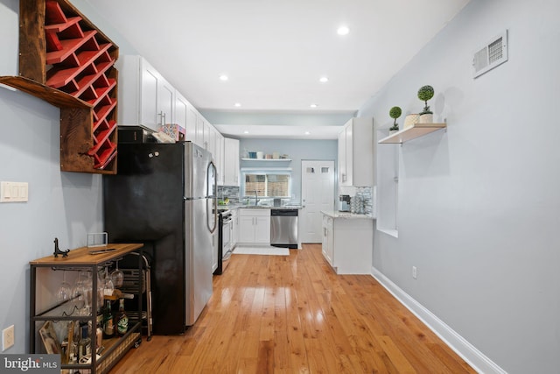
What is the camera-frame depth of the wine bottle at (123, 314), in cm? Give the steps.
Edges: (123, 297), (121, 336)
Real size parallel to the image plane ≈ 29.7 cm
Apparent size = √((123 - 121)² + (336 - 297)²) = 39 px
Focal length ≈ 270 px
Depth = focal length × real size / apparent size = 270 × 29.7 / 39 = 205.6 cm
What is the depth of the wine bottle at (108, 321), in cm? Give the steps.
Edges: (107, 300), (109, 337)
Real size parallel to the image plane ≈ 28.8 cm
Apparent size = √((109 - 107)² + (337 - 300)²) = 37 px
Depth = focal length × real size / apparent size = 270 × 28.8 / 37 = 210.2 cm
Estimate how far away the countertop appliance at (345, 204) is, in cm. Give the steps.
Edges: (344, 194), (344, 212)
Real size parallel to the image plane ≈ 33.4 cm
Apparent size = 212 - 194 = 18 px
Depth = focal length × real size / apparent size = 270 × 33.4 / 18 = 501.0 cm
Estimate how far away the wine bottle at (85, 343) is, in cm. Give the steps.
Edges: (83, 323), (84, 356)
Real size parallel to the image plane ≈ 22.5 cm
Apparent size = √((84 - 83)² + (356 - 323)²) = 33 px
Depth = focal length × real size / apparent size = 270 × 22.5 / 33 = 184.1 cm
